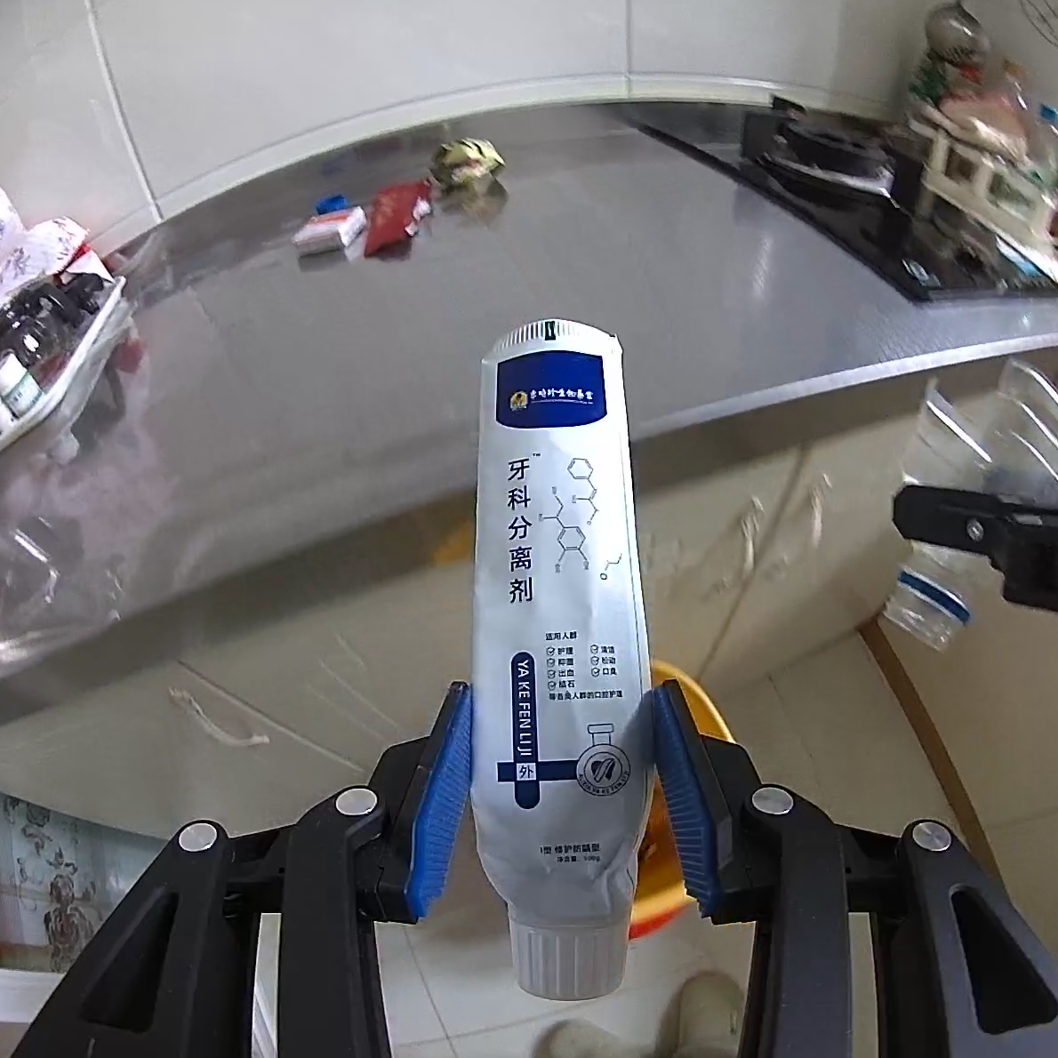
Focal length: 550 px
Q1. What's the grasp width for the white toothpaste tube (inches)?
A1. 1.4

